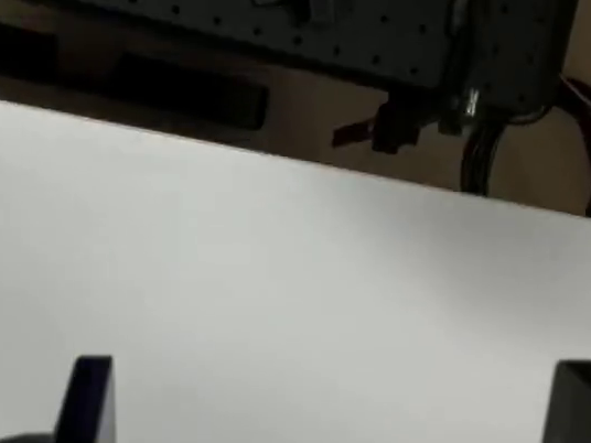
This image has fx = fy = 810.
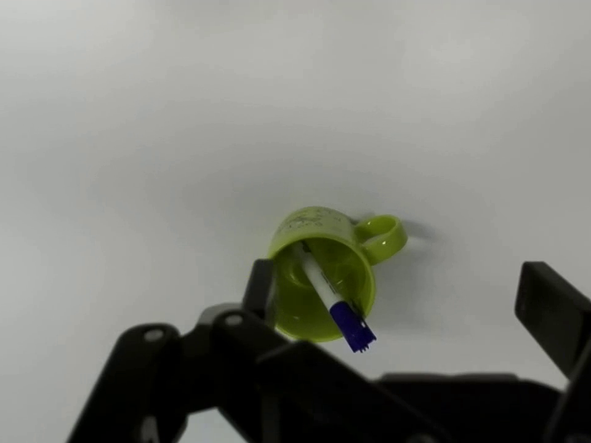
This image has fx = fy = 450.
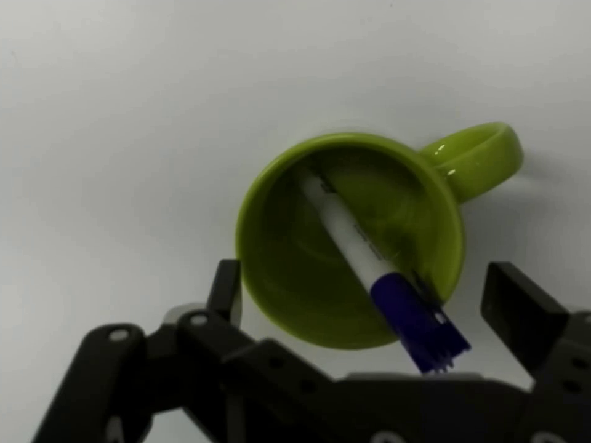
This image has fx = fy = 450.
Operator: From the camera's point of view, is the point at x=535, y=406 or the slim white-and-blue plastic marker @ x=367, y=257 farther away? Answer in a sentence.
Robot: Checking the slim white-and-blue plastic marker @ x=367, y=257 against the point at x=535, y=406, the farther from the camera turns out to be the slim white-and-blue plastic marker @ x=367, y=257.
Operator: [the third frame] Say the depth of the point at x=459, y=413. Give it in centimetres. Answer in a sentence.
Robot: The depth of the point at x=459, y=413 is 8.8 cm.
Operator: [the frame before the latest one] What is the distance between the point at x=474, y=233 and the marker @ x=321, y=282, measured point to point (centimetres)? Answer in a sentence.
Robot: The actual distance between the point at x=474, y=233 and the marker @ x=321, y=282 is close to 15.8 cm.
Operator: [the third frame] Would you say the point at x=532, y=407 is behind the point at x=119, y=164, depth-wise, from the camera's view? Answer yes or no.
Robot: no
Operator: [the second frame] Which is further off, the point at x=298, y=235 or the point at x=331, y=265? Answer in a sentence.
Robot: Out of the point at x=298, y=235 and the point at x=331, y=265, the one further from the camera is the point at x=331, y=265.
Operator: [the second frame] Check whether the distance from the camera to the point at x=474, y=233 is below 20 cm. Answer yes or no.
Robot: no
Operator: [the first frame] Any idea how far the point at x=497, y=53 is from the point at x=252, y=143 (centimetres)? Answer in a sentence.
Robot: The vector from the point at x=497, y=53 to the point at x=252, y=143 has a length of 74.1 cm.
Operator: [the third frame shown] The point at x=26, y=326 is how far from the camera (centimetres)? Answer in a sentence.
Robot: From the look of it, the point at x=26, y=326 is 30.6 cm from the camera.
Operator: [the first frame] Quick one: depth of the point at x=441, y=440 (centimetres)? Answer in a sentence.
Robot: The point at x=441, y=440 has a depth from the camera of 67.2 cm.
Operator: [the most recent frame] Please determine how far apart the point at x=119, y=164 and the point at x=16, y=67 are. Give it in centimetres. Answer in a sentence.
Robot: In the real scene, the point at x=119, y=164 and the point at x=16, y=67 are separated by 8.1 cm, point to point.
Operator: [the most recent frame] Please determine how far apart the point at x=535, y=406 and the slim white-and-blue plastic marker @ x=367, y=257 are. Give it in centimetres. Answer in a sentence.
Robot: The direct distance between the point at x=535, y=406 and the slim white-and-blue plastic marker @ x=367, y=257 works out to 11.5 cm.
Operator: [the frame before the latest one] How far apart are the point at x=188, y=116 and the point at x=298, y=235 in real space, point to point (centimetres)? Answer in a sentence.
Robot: distance from the point at x=188, y=116 to the point at x=298, y=235 is roughly 15.3 cm
